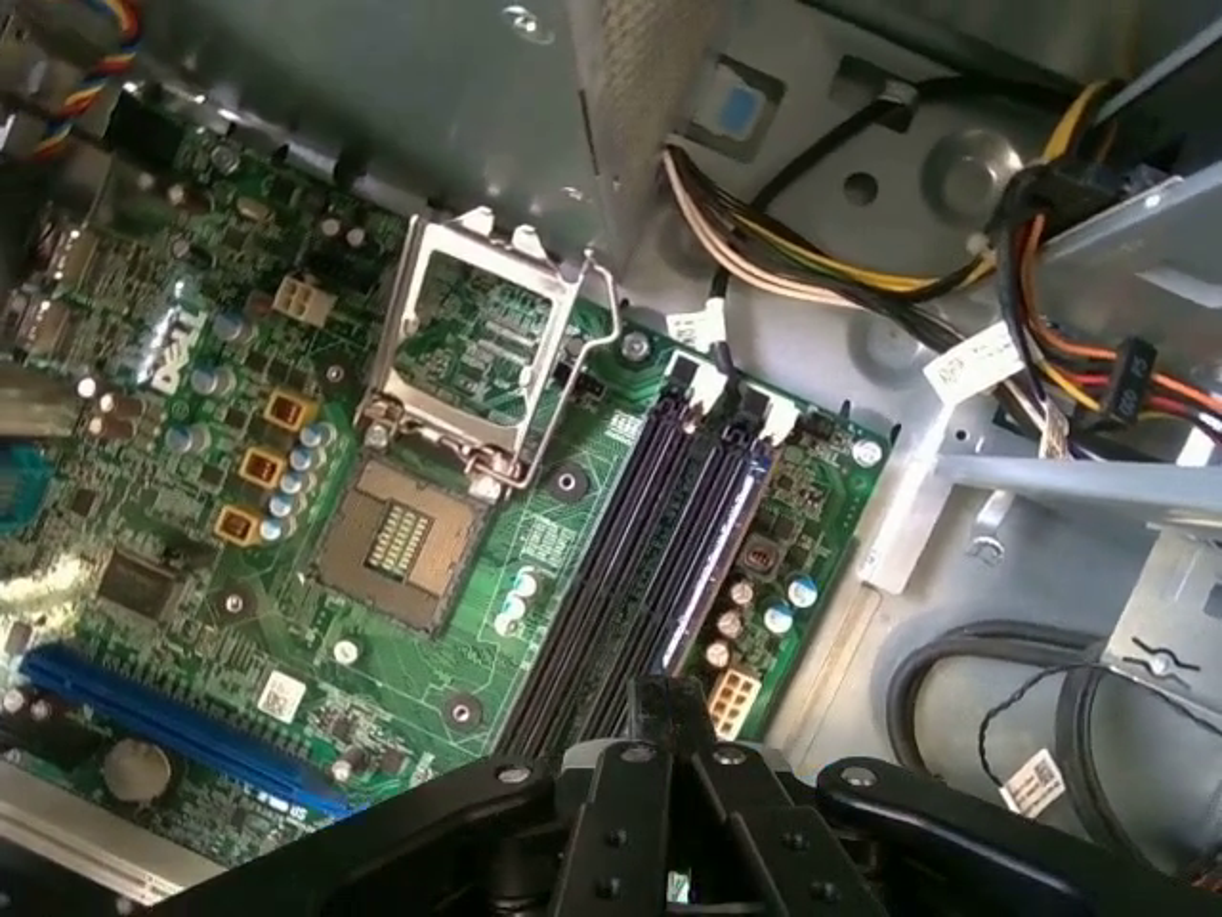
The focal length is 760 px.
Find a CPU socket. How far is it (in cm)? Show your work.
Location: (411, 547)
Edges: (337, 517), (461, 573)
Span in the image = √((461 − 337)² + (573 − 517)²) = 136 px
Actual span ≈ 3.9 cm
Distance = focal length × actual span ÷ span in the image = 760 × 3.9 ÷ 136 = 21.8 cm
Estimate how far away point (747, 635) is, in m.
0.216
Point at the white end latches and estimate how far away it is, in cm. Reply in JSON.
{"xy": [766, 407], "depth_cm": 19.8}
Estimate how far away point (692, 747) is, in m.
0.119
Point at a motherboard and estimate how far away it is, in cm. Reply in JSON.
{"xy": [247, 476], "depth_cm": 21.5}
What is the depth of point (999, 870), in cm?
8.7
